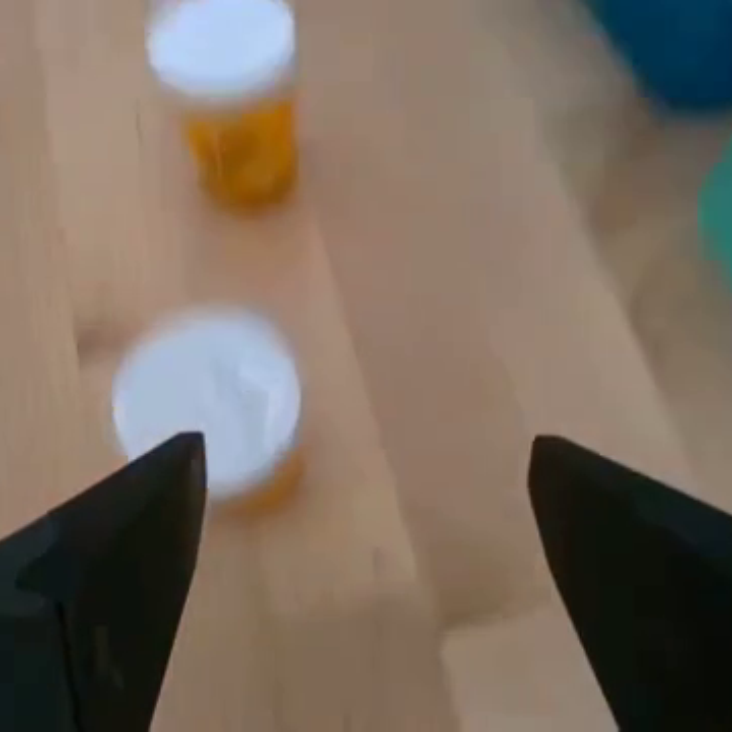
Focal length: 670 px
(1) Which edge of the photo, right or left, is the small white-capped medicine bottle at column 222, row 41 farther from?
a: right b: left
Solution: a: right
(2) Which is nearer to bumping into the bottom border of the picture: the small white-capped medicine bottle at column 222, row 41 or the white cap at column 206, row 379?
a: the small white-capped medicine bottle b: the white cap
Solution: b: the white cap
